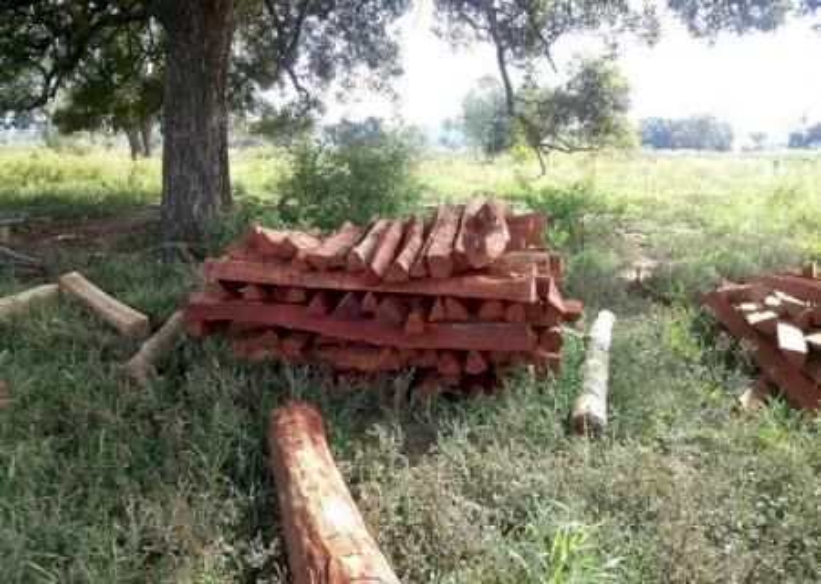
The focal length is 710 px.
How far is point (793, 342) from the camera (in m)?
4.730
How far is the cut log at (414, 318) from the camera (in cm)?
445.1
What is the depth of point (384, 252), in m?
4.666
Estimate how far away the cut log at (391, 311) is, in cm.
452.7
